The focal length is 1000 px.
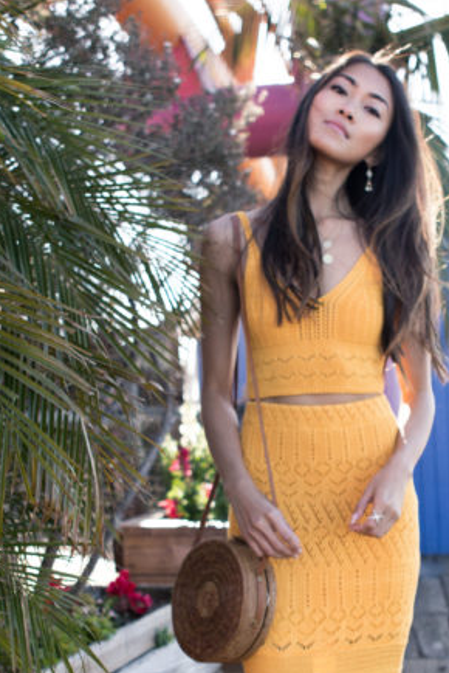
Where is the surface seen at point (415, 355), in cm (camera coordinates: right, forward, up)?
(40, 207, -4)

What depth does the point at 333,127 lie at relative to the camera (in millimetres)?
2059

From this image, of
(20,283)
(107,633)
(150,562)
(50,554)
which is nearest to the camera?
(20,283)

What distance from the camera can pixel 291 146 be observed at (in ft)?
6.97

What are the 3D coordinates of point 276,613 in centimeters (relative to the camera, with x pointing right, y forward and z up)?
(9, 179, -51)

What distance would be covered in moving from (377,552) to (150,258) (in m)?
0.74

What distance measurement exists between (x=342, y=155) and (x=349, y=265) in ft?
0.77

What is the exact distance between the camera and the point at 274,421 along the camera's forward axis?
6.27ft

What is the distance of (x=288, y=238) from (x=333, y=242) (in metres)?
0.10

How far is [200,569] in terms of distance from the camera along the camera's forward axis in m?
1.83

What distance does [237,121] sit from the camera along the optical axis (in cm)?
467

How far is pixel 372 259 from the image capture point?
2.04 metres

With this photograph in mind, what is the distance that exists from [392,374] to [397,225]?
0.36 metres

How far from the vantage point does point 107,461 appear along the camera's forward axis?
1.80 meters

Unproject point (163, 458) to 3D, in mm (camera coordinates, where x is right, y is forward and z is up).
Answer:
(-325, 5420, -661)

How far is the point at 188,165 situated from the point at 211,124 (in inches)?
8.6

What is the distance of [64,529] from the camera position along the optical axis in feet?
5.77

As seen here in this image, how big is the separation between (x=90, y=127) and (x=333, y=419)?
696 millimetres

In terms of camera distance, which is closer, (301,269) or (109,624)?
(301,269)

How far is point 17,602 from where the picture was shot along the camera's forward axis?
2067 millimetres

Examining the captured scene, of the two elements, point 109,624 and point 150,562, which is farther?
point 150,562

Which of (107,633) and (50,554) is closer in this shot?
(50,554)

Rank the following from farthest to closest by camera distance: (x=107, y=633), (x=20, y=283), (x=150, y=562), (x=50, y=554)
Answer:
(x=150, y=562) > (x=107, y=633) > (x=50, y=554) > (x=20, y=283)
